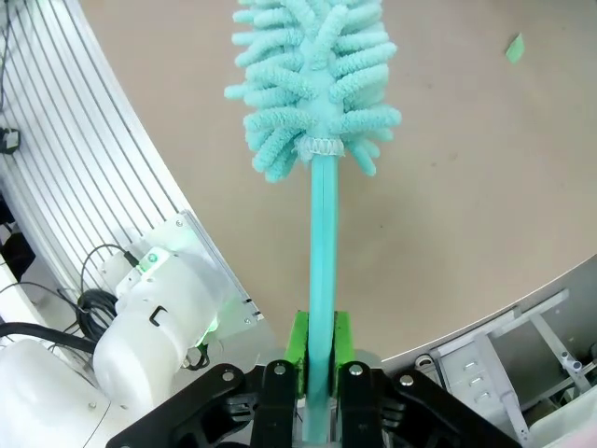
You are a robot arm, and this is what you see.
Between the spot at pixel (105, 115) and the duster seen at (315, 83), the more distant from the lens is the spot at pixel (105, 115).
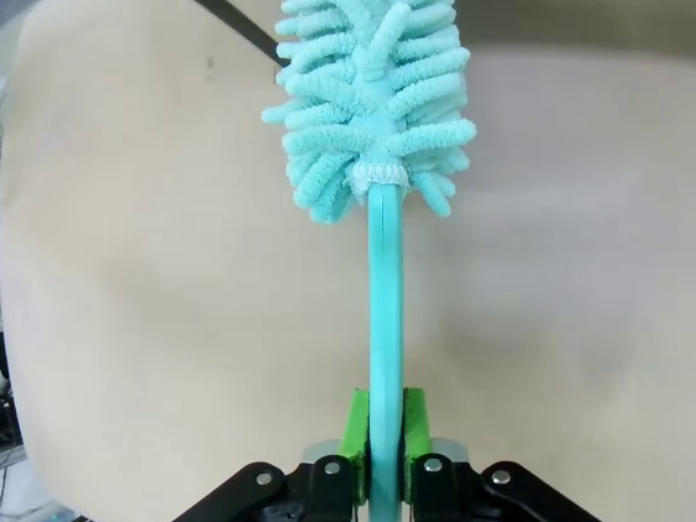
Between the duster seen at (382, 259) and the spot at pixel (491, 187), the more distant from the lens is the spot at pixel (491, 187).
